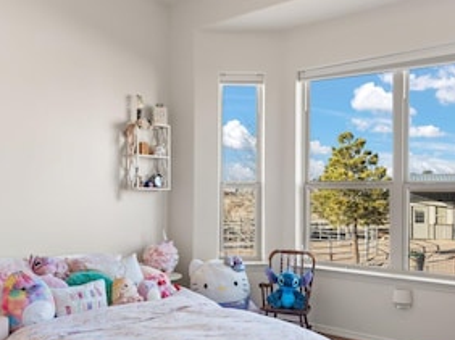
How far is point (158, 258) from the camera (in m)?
4.516
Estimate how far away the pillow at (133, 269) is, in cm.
390.6
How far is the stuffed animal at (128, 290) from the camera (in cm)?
351.2
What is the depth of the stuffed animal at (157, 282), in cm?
382.8
